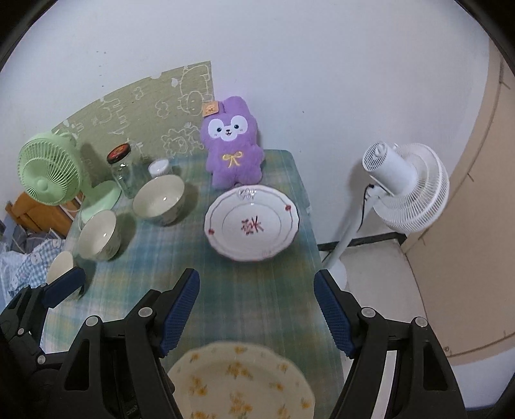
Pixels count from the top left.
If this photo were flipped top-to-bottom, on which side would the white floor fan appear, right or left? right
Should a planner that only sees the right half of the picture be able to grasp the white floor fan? yes
